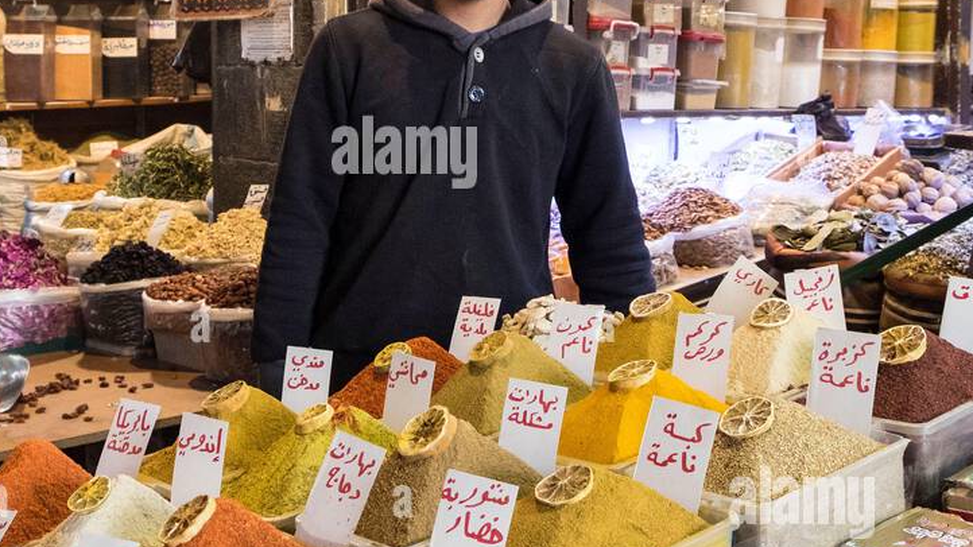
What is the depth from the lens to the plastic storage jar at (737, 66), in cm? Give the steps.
Edge pixels: (741, 12), (734, 108)
Real size across the view ≈ 34.9 cm
Size in the image = √((741 − 734)² + (108 − 12)²) = 96 px
Focal length ≈ 1290 px
Distance = focal length × real size / size in the image = 1290 × 34.9 / 96 = 469.0 cm
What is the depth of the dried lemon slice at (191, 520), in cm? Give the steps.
Edge pixels: (209, 496), (165, 546)
Real size across the view ≈ 6.2 cm
Size in the image = √((209 − 165)² + (546 − 496)²) = 67 px
Distance = focal length × real size / size in the image = 1290 × 6.2 / 67 = 119.4 cm
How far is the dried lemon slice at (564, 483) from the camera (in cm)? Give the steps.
Edge pixels: (533, 496), (595, 475)
Real size across the view ≈ 6.0 cm
Size in the image = √((595 − 533)² + (496 − 475)²) = 65 px
Distance = focal length × real size / size in the image = 1290 × 6.0 / 65 = 119.1 cm
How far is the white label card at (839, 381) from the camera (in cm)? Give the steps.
Edge pixels: (858, 333), (845, 427)
Real size across the view ≈ 11.1 cm
Size in the image = √((858 − 845)² + (427 − 333)²) = 95 px
Distance = focal length × real size / size in the image = 1290 × 11.1 / 95 = 150.7 cm
